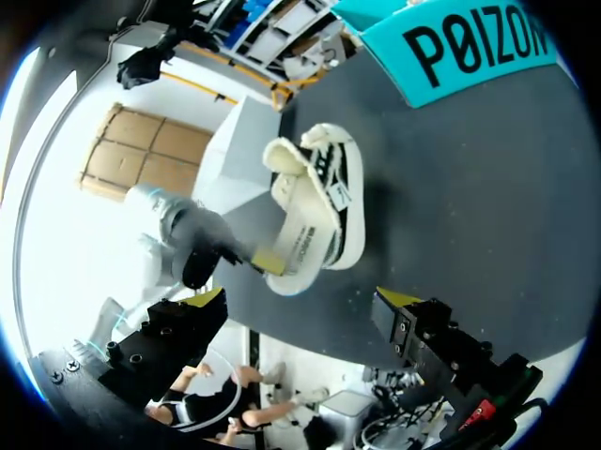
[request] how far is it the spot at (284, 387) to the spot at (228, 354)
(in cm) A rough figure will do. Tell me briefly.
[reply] They're about 57cm apart.
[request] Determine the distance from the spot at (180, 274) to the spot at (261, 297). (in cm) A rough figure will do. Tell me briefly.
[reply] ~25cm
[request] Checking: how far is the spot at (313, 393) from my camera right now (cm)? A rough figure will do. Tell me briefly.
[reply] Maybe 101cm.
